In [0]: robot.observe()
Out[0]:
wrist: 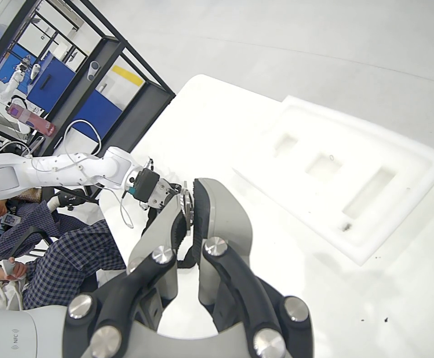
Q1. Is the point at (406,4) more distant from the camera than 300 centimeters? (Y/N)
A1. N

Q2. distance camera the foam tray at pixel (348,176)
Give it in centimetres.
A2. ~38.7 centimeters

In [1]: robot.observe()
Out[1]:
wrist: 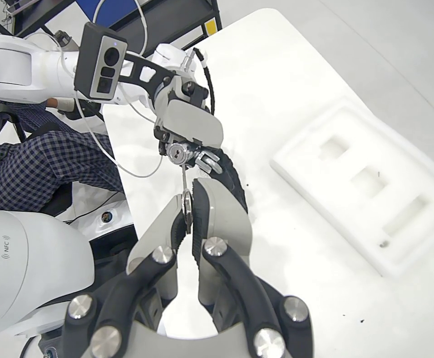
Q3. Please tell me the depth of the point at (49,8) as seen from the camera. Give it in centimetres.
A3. ~74.2 centimeters

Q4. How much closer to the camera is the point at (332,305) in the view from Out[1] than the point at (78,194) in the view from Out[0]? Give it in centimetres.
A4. 73.5 centimeters

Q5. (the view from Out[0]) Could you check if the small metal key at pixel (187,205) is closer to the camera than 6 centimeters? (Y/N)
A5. N

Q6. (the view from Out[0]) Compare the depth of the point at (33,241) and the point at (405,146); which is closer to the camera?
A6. The point at (405,146)

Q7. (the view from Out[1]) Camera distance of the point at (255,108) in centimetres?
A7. ~56.2 centimeters

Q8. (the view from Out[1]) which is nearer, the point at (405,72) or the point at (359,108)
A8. The point at (359,108)

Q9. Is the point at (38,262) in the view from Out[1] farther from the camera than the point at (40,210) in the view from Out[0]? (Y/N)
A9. N

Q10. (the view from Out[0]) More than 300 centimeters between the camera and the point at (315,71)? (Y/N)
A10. N

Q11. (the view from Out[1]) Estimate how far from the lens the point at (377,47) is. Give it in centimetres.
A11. ~125.3 centimeters

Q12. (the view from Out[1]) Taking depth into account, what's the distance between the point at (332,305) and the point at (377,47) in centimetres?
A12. ~145.3 centimeters

